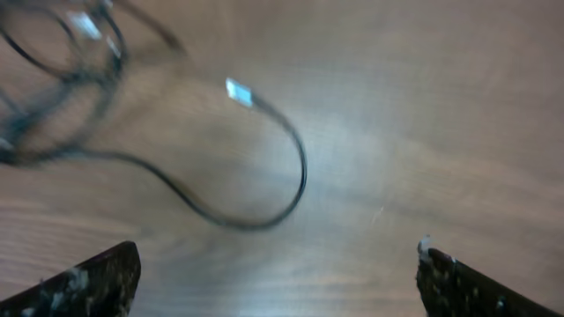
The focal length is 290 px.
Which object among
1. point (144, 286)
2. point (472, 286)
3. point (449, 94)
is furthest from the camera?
point (449, 94)

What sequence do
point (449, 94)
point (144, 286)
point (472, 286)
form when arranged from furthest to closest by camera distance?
1. point (449, 94)
2. point (144, 286)
3. point (472, 286)

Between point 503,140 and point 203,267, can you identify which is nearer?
point 203,267

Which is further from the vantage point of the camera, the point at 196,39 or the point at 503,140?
the point at 503,140

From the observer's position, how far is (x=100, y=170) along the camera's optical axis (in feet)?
0.97

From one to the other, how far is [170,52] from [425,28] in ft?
0.97

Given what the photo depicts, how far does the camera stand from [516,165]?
13.51 inches

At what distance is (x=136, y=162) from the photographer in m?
0.30

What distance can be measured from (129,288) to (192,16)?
30.1 cm

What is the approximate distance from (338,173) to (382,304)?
6.16 inches

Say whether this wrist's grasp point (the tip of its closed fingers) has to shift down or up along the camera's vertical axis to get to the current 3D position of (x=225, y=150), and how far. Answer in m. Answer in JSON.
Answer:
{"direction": "up", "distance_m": 0.044}

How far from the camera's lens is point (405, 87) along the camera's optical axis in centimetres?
33.2

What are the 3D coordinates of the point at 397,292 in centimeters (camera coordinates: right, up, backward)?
(13.0, -15.2, -32.3)

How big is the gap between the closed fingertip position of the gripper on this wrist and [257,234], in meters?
0.22

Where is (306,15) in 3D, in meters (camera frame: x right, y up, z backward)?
(0.026, 0.164, -0.324)

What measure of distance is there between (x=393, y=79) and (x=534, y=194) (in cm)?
22.3

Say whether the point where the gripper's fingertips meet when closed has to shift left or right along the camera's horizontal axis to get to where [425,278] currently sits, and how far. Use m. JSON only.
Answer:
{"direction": "right", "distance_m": 0.047}

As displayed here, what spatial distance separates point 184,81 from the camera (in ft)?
1.01

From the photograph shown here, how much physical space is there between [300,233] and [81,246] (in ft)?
0.75

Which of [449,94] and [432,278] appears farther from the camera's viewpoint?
[449,94]

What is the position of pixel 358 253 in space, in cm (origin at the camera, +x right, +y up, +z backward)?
(8.4, -10.5, -32.0)

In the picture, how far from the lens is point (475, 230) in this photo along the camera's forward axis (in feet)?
1.10

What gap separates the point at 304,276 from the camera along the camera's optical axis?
0.31m

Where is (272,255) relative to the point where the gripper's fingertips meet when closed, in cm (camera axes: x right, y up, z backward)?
(-1.0, -7.1, -21.5)

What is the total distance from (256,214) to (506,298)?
0.859 ft

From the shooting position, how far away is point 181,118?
306mm

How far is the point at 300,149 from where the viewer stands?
0.32 metres
